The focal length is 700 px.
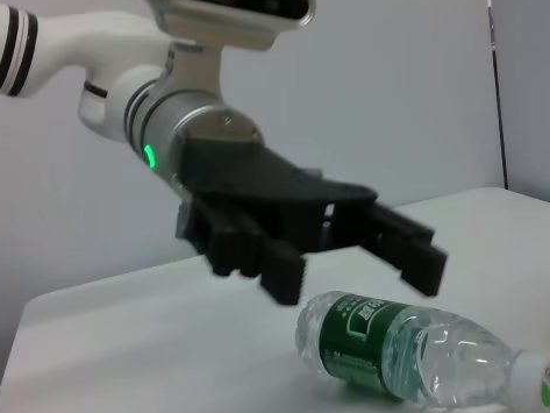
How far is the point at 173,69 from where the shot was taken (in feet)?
1.271

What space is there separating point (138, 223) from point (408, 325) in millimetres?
488

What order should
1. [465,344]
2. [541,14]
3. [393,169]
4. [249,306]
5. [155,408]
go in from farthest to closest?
[393,169] → [541,14] → [249,306] → [155,408] → [465,344]

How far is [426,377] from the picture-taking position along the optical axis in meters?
0.412

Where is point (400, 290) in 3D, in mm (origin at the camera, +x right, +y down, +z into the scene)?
(114, 76, 631)

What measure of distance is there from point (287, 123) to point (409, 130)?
0.159 meters

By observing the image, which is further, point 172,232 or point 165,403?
point 172,232

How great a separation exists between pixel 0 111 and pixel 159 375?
392 millimetres

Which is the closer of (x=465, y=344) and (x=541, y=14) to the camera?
(x=465, y=344)

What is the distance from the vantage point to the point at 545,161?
0.830m

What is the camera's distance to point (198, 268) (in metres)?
0.801

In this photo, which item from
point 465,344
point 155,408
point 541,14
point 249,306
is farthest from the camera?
point 541,14

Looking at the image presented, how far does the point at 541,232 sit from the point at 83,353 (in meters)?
0.461

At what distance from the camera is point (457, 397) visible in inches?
16.02

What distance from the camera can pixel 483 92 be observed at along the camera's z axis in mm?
896

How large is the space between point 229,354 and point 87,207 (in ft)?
1.117

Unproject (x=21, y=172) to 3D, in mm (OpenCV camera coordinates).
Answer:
(-281, -37, 809)

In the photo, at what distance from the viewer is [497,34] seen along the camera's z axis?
0.871 m

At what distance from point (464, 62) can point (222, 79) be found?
1.003ft

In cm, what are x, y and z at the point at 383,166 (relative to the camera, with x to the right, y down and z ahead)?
(13.8, -5.1, 89.3)

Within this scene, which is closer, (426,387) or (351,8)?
(426,387)

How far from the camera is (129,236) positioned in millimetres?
850

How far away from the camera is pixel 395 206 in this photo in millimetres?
907
